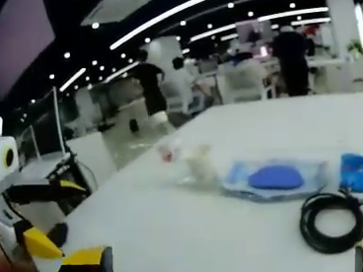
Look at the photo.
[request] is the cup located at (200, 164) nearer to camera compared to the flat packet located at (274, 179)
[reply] no
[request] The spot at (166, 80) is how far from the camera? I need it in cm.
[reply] 307.3cm
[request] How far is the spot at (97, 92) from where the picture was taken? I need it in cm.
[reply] 531.3cm
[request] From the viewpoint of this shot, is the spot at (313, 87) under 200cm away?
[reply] no
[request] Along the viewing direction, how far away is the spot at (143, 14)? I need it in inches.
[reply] 159.5in
